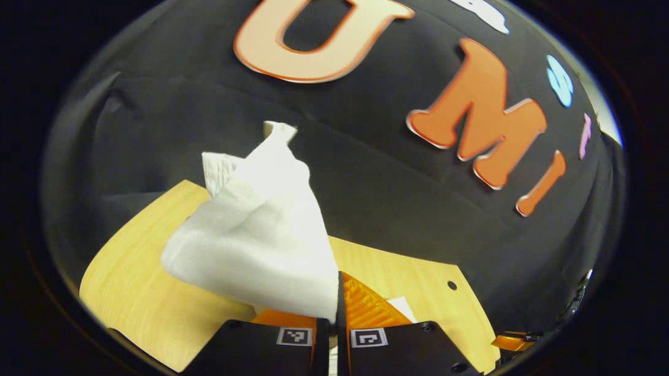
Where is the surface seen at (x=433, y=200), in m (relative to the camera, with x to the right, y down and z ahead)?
(0.281, 0.040, 0.505)

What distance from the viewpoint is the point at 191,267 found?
0.084 metres

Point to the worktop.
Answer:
(144, 315)

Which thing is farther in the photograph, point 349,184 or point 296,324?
point 349,184

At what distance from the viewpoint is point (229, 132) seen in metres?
0.420

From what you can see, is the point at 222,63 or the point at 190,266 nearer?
the point at 190,266

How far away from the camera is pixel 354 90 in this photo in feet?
1.161

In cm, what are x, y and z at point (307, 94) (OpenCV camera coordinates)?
(-5.6, -22.5, 36.9)

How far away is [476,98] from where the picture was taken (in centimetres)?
31.5

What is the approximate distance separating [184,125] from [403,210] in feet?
2.234

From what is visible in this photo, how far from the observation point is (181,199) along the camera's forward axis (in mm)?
467

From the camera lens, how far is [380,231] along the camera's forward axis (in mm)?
578

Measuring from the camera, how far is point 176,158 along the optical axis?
446 mm

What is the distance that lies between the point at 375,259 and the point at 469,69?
666 mm

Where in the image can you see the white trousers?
(260, 236)

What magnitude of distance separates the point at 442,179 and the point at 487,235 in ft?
1.320

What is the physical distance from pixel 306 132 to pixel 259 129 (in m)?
0.113

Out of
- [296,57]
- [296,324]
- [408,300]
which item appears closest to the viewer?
[296,324]

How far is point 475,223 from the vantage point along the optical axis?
54.0cm
